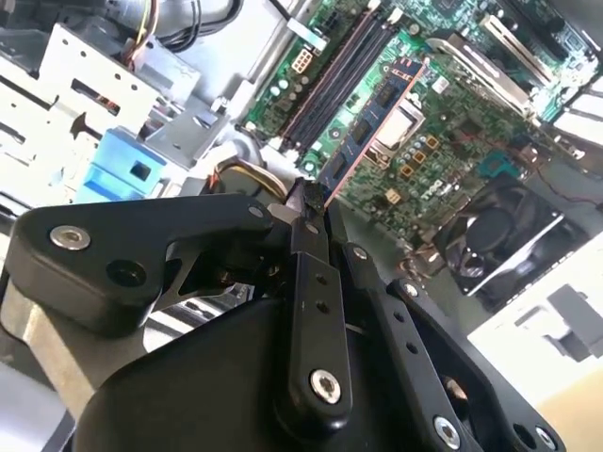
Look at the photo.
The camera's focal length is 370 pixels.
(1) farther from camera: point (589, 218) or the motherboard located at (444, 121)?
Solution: motherboard located at (444, 121)
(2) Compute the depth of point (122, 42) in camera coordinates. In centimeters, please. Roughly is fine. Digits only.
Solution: 30
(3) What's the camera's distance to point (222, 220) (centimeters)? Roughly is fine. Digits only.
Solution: 10
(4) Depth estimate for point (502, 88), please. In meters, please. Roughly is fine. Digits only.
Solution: 0.29
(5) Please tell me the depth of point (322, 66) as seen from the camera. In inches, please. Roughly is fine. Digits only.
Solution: 13
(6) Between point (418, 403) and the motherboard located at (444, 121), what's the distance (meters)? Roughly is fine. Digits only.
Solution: 0.35
